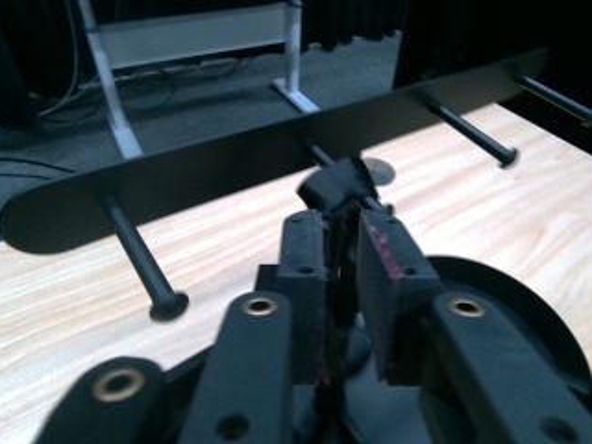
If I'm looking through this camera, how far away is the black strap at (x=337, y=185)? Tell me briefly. 106 millimeters or so.
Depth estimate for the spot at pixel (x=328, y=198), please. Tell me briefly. Depth: 105 millimeters.
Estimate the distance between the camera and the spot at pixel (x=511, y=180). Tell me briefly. That's 427 millimeters.
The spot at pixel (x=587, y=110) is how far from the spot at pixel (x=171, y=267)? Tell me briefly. About 292 millimeters apart.
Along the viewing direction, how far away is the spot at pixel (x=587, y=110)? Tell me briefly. Roughly 179 millimeters.
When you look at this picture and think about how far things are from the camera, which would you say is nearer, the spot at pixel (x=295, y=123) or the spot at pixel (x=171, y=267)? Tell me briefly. The spot at pixel (x=295, y=123) is nearer the lens.
